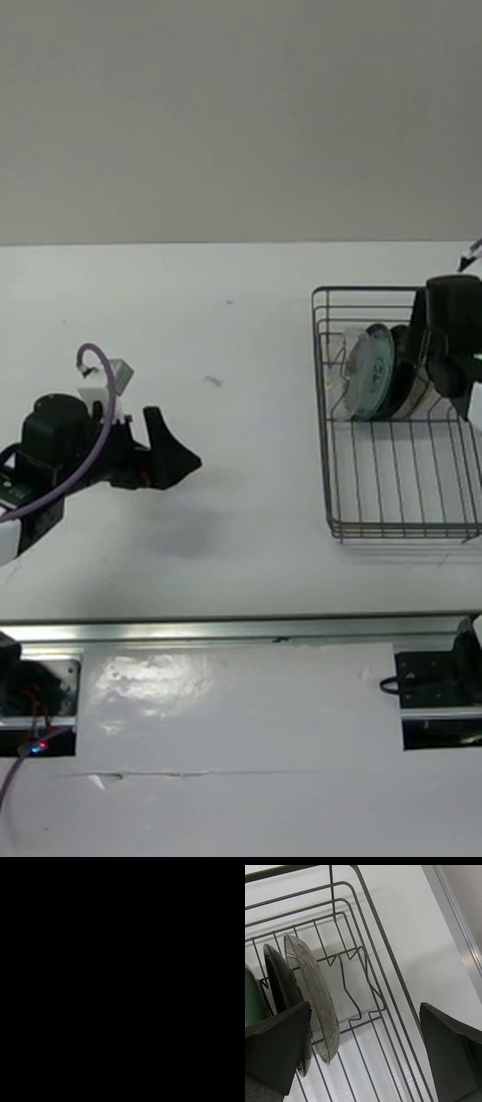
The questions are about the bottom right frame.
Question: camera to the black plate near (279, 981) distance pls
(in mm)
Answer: about 167 mm

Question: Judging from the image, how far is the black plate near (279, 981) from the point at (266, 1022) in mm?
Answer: about 72 mm

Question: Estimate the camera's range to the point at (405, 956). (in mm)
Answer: about 319 mm

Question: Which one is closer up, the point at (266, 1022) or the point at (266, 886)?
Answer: the point at (266, 1022)

